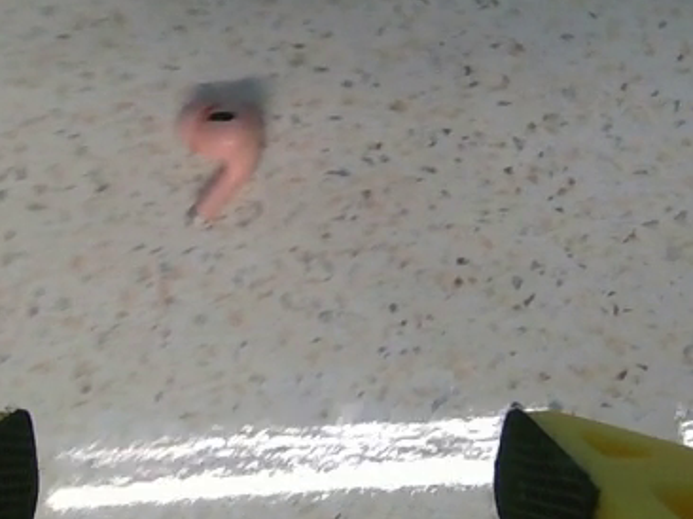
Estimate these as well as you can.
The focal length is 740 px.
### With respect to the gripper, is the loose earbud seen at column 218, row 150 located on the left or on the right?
left

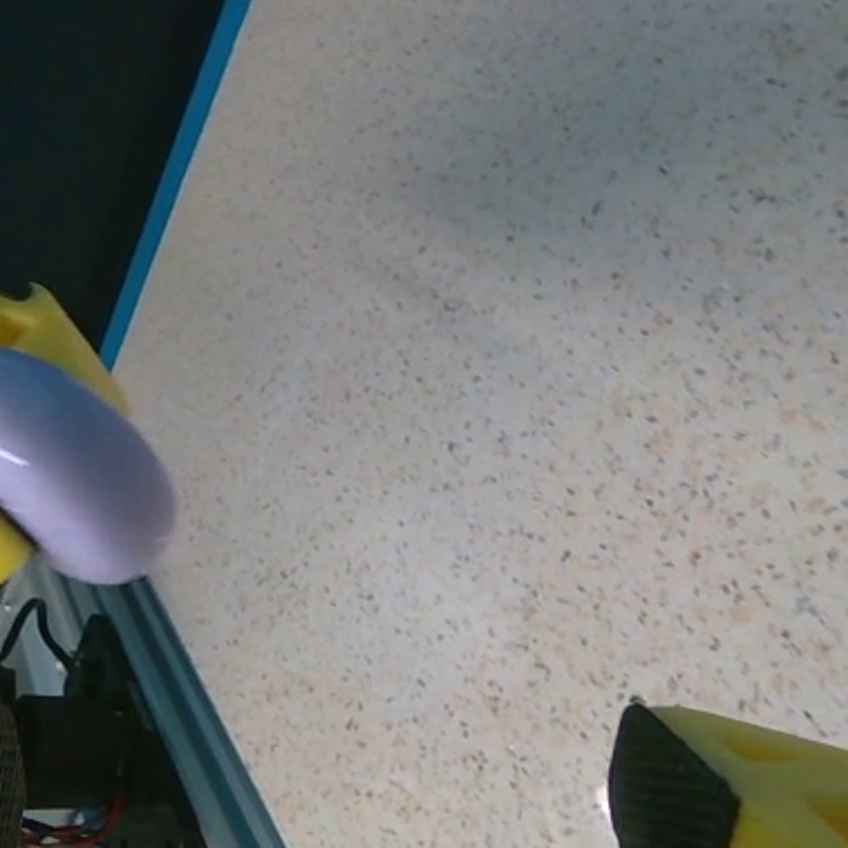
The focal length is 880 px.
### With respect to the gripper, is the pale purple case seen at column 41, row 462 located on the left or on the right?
left

